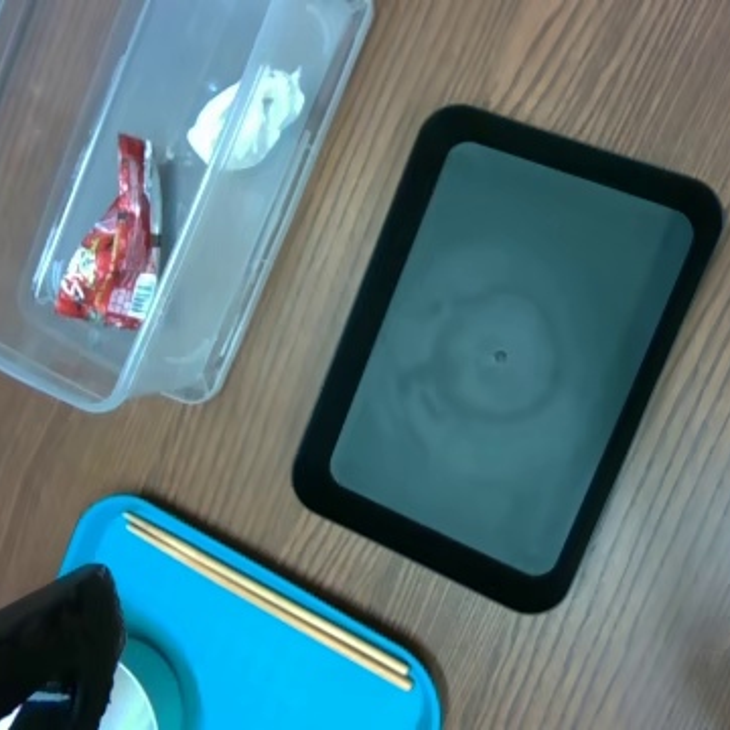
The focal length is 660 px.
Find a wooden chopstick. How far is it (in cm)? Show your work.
Location: (276, 605)
Endpoints: (128, 523), (410, 679)
Span in pixels = √((410 - 128)² + (679 - 523)²) = 322 px
Real span ≈ 23.8 cm
Depth = focal length · real span / span in pixels = 660 · 23.8 / 322 = 48.8 cm
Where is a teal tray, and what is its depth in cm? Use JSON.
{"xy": [266, 680], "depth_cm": 47.0}
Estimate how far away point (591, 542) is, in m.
0.42
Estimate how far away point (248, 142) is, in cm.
41.1
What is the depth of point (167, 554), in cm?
48.7
